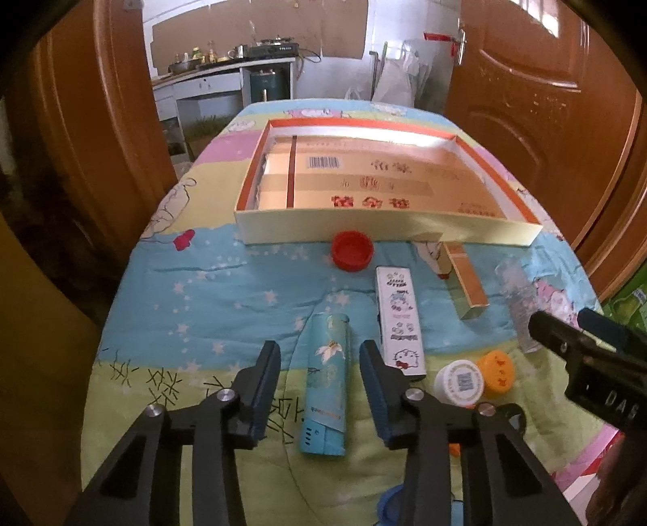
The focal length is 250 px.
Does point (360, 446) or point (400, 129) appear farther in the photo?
point (400, 129)

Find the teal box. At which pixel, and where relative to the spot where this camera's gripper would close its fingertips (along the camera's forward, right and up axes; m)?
[328, 384], offset (-0.011, 0.004, -0.017)

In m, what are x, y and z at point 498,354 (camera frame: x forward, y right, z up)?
(0.125, 0.114, -0.046)

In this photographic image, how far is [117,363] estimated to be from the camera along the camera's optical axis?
0.121m

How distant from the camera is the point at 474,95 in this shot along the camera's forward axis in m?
0.600

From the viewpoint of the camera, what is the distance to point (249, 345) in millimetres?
141

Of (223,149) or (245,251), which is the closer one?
(245,251)

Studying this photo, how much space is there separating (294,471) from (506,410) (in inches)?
5.00

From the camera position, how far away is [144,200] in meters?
0.201

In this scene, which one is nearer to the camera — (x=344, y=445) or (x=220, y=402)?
(x=220, y=402)

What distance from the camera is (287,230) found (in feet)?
0.588

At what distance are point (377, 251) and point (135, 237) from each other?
9.09 inches

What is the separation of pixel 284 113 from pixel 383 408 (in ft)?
1.766

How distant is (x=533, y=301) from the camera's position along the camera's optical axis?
14.0 centimetres

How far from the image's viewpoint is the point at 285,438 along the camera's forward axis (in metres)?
0.110

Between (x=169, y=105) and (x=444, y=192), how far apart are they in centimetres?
189.3

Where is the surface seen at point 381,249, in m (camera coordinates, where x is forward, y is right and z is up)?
(0.190, 0.047, 0.026)

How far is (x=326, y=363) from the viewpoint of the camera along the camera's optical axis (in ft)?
0.421
